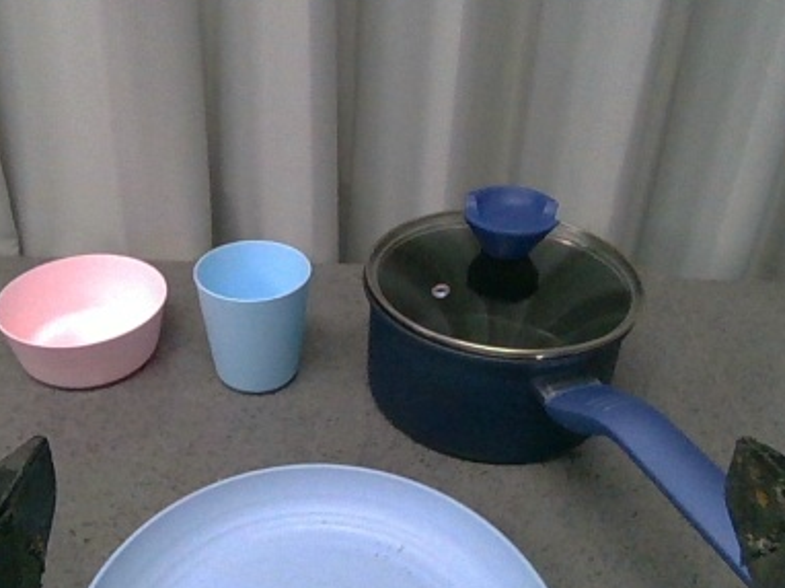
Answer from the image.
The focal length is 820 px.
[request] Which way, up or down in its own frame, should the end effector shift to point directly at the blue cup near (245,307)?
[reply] Move down.
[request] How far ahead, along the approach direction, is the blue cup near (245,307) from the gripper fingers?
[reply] The blue cup near (245,307): 14.1 inches.
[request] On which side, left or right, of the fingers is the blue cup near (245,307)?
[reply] Left, judging by the image.
